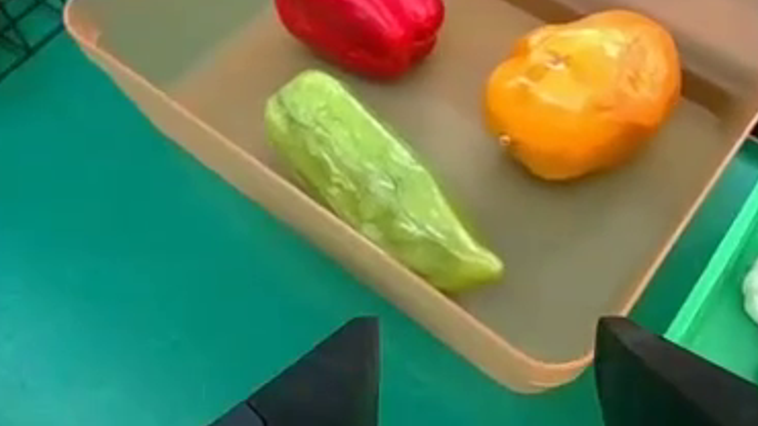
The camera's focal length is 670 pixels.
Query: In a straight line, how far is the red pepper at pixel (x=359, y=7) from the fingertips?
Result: That's about 22.3 cm.
